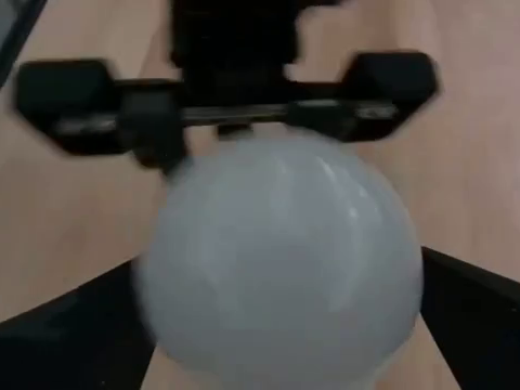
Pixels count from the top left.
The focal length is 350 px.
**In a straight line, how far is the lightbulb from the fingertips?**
0.033 metres.

